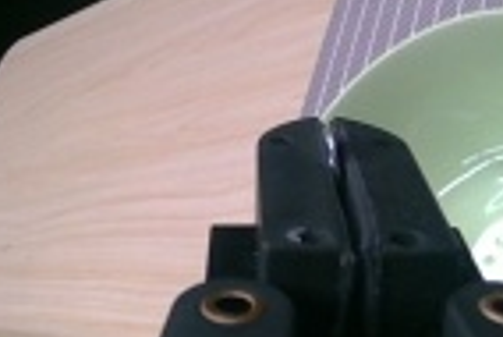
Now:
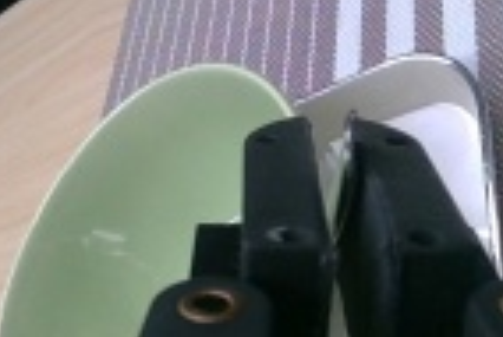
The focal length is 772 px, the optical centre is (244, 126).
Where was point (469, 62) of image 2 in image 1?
out of view
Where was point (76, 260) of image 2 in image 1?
hidden
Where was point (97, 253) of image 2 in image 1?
hidden
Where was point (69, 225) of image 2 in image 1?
hidden
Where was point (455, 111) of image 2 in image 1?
out of view
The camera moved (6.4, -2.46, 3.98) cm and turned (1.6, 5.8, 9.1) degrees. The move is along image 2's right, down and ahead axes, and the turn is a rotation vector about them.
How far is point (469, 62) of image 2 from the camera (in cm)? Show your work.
Match in image 1: out of view, so can't triangulate
Depth by eye ≈ 23.8 cm
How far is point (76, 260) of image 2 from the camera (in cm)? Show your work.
Match in image 1: hidden, so can't triangulate
Depth by eye ≈ 24.2 cm
